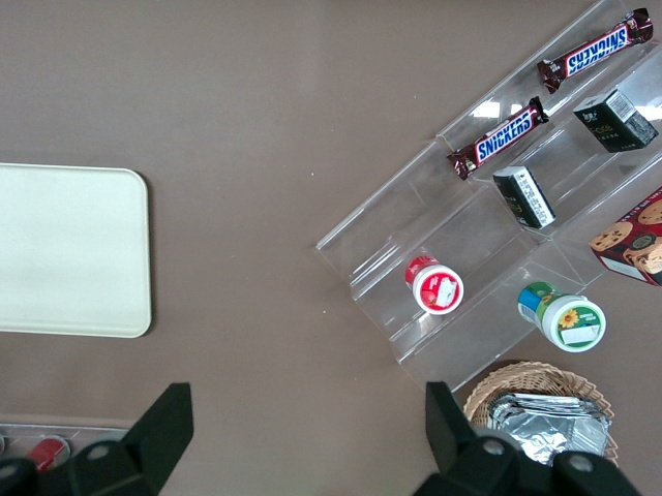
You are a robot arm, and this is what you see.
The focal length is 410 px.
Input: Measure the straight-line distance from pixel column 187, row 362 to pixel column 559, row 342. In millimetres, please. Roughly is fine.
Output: Roughly 519 millimetres
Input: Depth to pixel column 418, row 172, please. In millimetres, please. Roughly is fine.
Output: Roughly 581 millimetres
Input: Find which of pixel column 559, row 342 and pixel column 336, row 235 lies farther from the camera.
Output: Pixel column 336, row 235
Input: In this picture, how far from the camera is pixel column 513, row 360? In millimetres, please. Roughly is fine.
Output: Roughly 627 millimetres
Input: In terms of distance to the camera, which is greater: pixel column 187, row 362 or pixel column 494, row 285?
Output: Pixel column 187, row 362
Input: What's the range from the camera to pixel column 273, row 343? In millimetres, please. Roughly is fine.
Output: Roughly 631 millimetres
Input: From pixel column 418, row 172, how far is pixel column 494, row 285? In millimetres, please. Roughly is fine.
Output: Roughly 187 millimetres
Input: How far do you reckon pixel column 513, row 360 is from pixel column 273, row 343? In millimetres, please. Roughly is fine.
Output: Roughly 367 millimetres
